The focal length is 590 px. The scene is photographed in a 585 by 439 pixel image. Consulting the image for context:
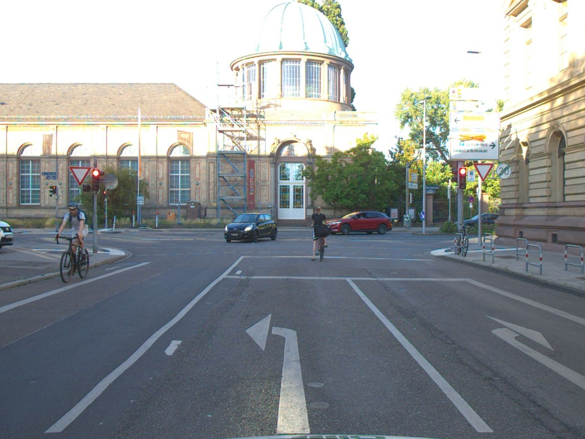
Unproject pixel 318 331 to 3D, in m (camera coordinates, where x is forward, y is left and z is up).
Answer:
(7.68, -0.34, -1.39)

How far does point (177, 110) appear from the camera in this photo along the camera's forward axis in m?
59.7

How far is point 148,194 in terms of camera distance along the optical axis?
54.6 metres

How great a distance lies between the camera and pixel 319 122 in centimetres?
5657

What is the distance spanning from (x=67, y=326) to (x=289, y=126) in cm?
4966

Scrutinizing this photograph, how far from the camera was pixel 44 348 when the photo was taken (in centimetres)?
691

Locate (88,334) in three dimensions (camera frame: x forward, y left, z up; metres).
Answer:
(7.74, 2.65, -1.42)

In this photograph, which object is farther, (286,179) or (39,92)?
(39,92)

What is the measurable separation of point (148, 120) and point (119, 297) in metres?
49.0

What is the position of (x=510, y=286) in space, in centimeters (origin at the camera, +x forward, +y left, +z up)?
(1286, -478, -141)

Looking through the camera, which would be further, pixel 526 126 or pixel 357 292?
pixel 526 126

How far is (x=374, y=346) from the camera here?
22.3ft

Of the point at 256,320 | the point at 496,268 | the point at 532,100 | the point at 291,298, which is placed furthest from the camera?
the point at 532,100

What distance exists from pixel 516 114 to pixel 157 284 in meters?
18.5

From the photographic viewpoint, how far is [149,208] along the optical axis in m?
58.0

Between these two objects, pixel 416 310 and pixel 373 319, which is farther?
pixel 416 310

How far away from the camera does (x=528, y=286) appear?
1285 cm

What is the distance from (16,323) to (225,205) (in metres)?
48.6

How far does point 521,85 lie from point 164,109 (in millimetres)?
41732

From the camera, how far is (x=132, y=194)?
176 ft

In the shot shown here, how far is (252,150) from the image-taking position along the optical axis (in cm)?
5685

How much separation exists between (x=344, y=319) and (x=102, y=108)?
56982 mm

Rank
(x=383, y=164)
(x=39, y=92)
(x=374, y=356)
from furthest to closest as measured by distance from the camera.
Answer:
1. (x=39, y=92)
2. (x=383, y=164)
3. (x=374, y=356)
